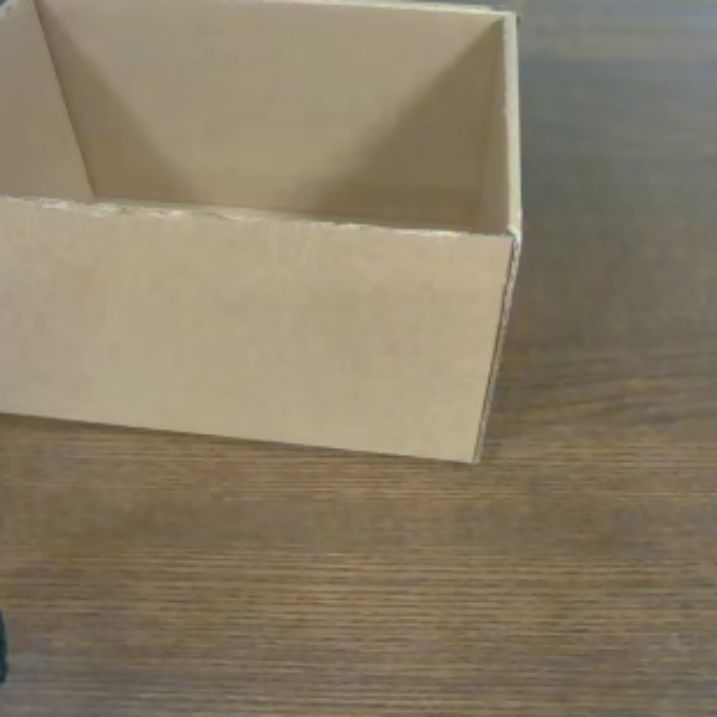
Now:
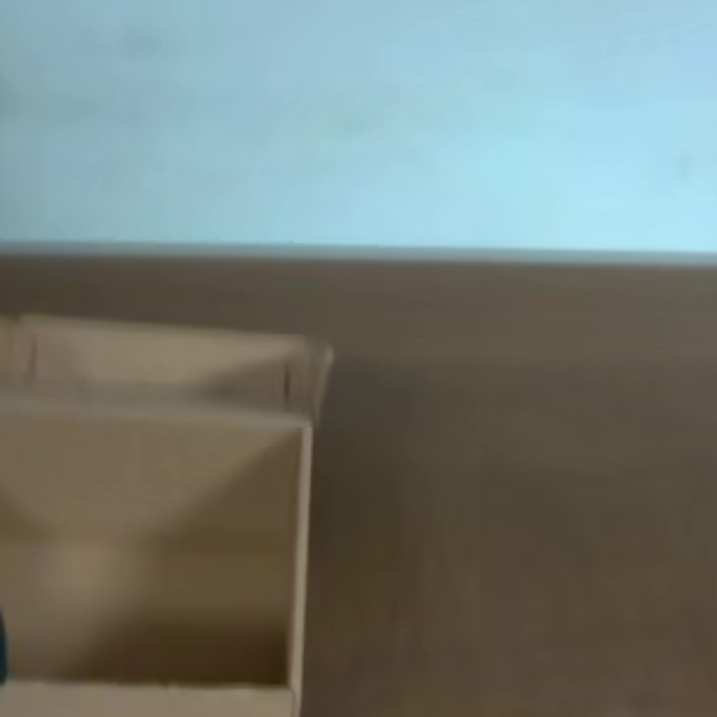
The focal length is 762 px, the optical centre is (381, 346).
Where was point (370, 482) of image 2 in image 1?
[572, 162]
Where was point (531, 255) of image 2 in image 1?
out of view
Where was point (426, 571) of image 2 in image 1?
[648, 248]
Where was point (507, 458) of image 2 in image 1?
out of view
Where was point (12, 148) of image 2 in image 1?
out of view
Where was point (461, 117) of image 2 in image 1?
out of view
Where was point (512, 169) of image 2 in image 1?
out of view
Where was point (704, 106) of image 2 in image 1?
out of view
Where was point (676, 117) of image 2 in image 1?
out of view
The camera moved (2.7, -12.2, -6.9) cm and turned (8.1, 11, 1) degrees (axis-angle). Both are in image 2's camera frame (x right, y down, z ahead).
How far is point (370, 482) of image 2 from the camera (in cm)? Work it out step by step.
Match in image 1: (572, 162)
Lens distortion: small
With the camera's turn undone = (572, 162) rotated by (-8.1, -11, -1) degrees = (417, 275)
Parallax in y = 275 − 482 = -207 px
Pixels from centre = 275 − 346 = -71 px
Depth = (focal length × move down − pixels from centre × move ahead) / parallax = (762 × (-12.2) − (-71) × (-6.9)) / (-207) = (-9296.4 − 489.9) / (-207) = -9786.3 / (-207) = 47.3 cm
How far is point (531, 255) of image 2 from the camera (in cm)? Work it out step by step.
Match in image 1: out of view, so can't triangulate
Depth by eye ≈ 69.6 cm
